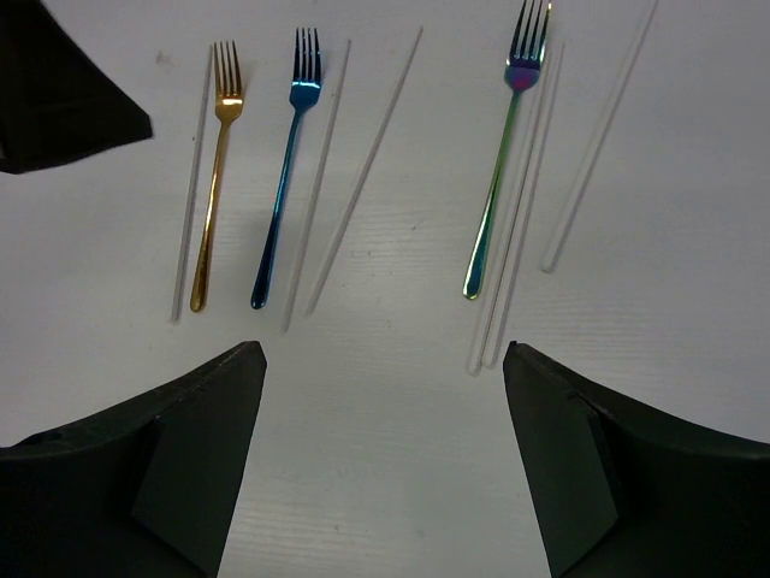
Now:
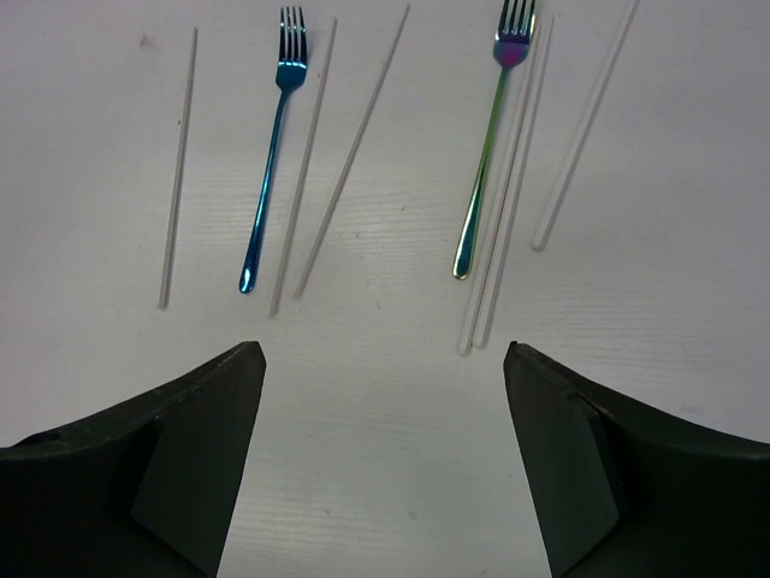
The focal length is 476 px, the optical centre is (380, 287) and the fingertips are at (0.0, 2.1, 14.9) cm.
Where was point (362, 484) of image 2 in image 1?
[371, 501]
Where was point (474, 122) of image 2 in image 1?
[486, 144]
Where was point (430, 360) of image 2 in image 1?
[439, 379]
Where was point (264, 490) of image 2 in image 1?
[274, 505]
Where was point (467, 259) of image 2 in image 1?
[477, 279]
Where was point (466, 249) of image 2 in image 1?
[476, 269]
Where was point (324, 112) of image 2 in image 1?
[337, 131]
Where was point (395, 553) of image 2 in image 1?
[402, 570]
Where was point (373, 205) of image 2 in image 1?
[385, 224]
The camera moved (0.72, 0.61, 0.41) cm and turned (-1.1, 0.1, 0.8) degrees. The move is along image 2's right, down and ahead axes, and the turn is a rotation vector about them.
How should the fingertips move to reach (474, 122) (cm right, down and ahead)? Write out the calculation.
In image 1: (486, 144)
Lens distortion: small
Corrected for the turn = (486, 144) rotated by (1.1, -0.1, -0.8) degrees = (484, 133)
Disparity in y = 133 − 122 = 11 px
Pixels from centre = 133 − 287 = -154 px
Depth = (focal length × move down − pixels from centre × move ahead) / disparity = (476 × 0.61 − (-154) × 0.41) / 11 = (290.36 − (-63.14)) / 11 = 353.5 / 11 = 32.1 cm
Right of the camera = (x − centre x) × depth / focal length = (474 − 380) × 32.1 / 476 = 6.3 cm
Down from the camera = (y − centre y) × depth / focal length = (122 − 287) × 32.1 / 476 = -11.1 cm
Offset = (right, down, depth) − fingertips = (6.3, -11.1, 32.1) − (0.0, 2.1, 14.9) = (6.3, -13.2, 17.2) cm
Between the fingers? no
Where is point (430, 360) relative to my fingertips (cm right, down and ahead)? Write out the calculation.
In image 1: (439, 379)
Lens distortion: small
Corrected for the turn = (439, 379) rotated by (1.1, -0.1, -0.8) degrees = (439, 369)
Disparity in x = 439 − 430 = 9 px, too small to triangulate
Estimated depth ≈ 29.9 cm
Right of the camera = (x − centre x) × depth / focal length = (430 − 380) × 29.9 / 476 = 3.1 cm
Down from the camera = (y − centre y) × depth / focal length = (360 − 287) × 29.9 / 476 = 4.6 cm
Offset = (right, down, depth) − fingertips = (3.1, 4.6, 29.9) − (0.0, 2.1, 14.9) = (3.1, 2.5, 15.0) cm
Between the fingers? no
